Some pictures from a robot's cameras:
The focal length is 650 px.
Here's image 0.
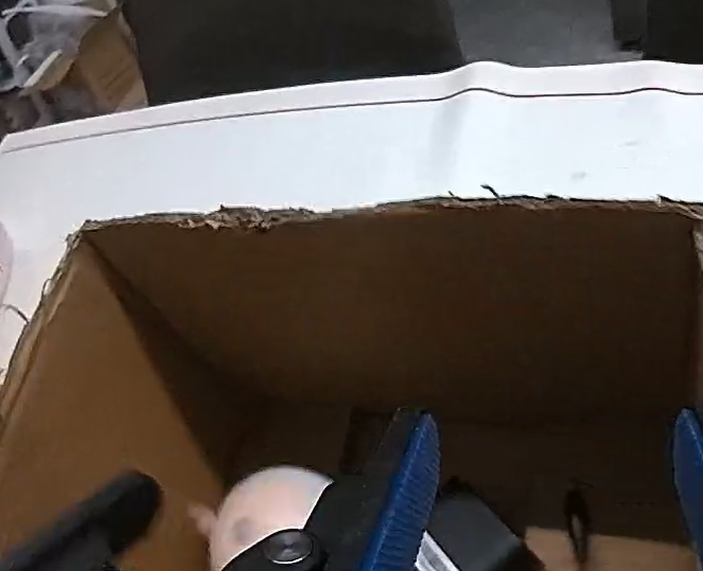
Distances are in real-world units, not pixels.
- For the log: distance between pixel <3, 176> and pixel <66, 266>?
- 55.5 cm
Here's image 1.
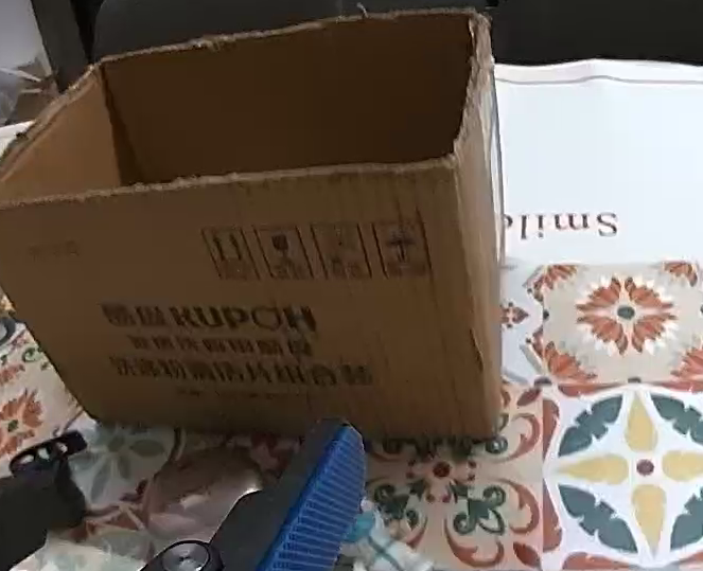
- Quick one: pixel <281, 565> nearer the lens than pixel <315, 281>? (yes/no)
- yes
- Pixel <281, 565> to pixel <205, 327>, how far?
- 18.5 cm
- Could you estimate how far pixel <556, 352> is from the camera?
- 32.0 cm
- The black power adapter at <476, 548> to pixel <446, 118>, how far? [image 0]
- 30.9 cm
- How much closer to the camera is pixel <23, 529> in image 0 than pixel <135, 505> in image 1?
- 10.2 cm
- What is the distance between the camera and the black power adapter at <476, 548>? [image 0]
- 23.0 cm
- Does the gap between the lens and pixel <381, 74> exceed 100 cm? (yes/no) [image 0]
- no
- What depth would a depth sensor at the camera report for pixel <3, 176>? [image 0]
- 68.8 cm
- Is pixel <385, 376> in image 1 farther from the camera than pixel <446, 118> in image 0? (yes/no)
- no
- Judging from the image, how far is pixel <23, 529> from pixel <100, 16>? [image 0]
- 168.0 cm
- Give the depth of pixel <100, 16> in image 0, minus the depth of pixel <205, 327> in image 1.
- 131.2 cm
